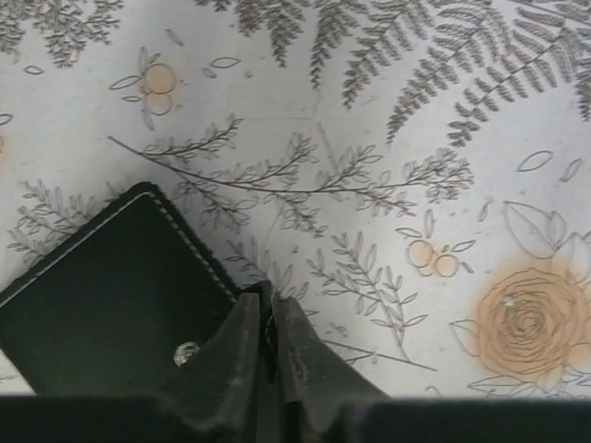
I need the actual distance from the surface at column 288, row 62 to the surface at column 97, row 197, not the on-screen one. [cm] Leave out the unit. 7.7
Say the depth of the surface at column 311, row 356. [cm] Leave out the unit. 9.7
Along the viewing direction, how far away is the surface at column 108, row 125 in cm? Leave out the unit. 17.0
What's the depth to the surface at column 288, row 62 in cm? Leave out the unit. 17.2
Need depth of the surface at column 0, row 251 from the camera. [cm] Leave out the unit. 17.3
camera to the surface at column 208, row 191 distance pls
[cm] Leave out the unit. 17.5
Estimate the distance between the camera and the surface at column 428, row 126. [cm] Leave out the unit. 17.7
